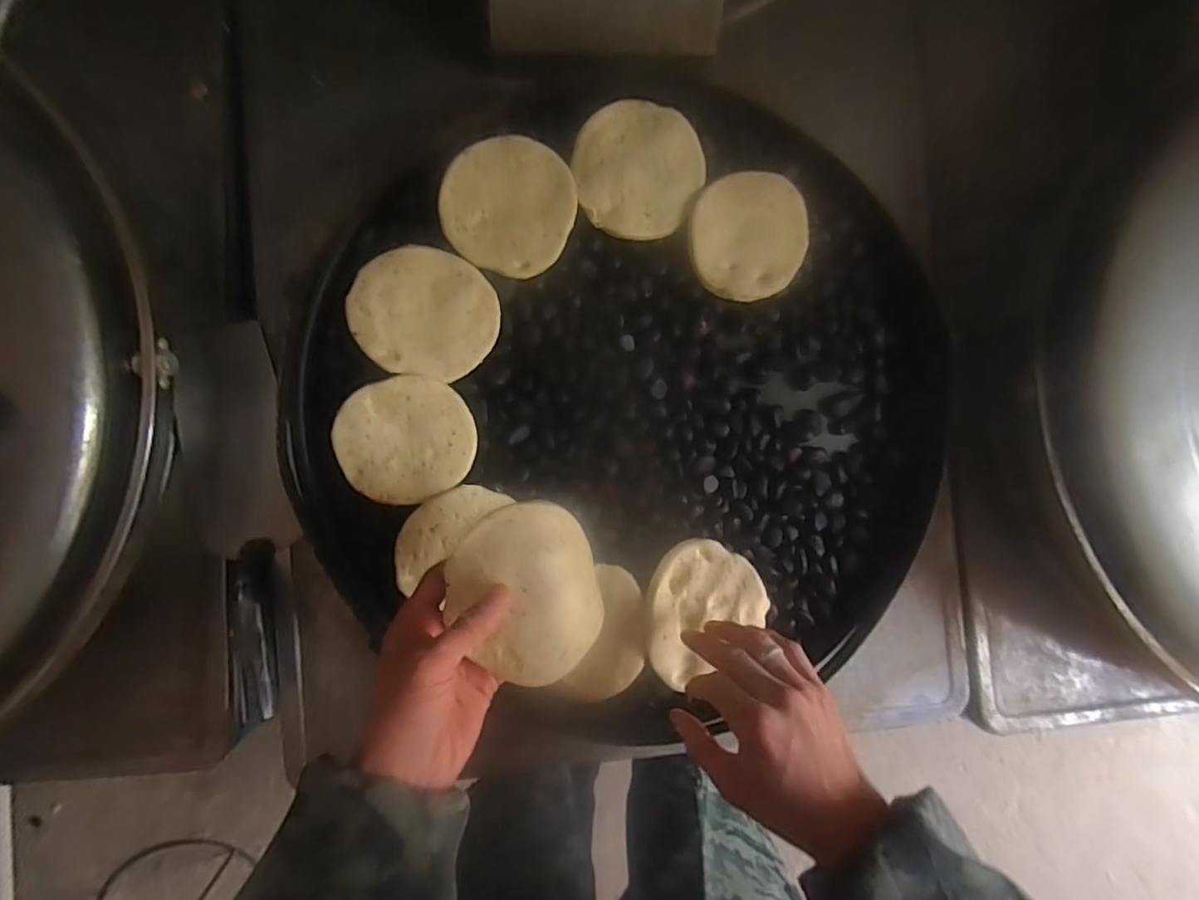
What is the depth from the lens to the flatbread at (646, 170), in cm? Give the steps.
Edge pixels: (638, 99), (638, 240)
Actual size parallel to the image plane ≈ 12.1 cm
Size in the image = 240 − 99 = 141 px
Focal length ≈ 590 px
Distance = focal length × actual size / size in the image = 590 × 12.1 / 141 = 50.6 cm
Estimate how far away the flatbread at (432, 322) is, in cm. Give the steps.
Edge pixels: (345, 312), (500, 312)
Actual size parallel to the image plane ≈ 12.9 cm
Size in the image = 500 − 345 = 155 px
Distance = focal length × actual size / size in the image = 590 × 12.9 / 155 = 49.1 cm
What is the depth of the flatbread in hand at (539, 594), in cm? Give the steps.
Edge pixels: (529, 500), (529, 687)
Actual size parallel to the image plane ≈ 12.3 cm
Size in the image = 687 − 500 = 187 px
Distance = focal length × actual size / size in the image = 590 × 12.3 / 187 = 38.8 cm
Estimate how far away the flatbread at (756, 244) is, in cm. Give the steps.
Edge pixels: (748, 170), (748, 302)
Actual size parallel to the image plane ≈ 11.6 cm
Size in the image = 302 − 170 = 132 px
Distance = focal length × actual size / size in the image = 590 × 11.6 / 132 = 51.8 cm
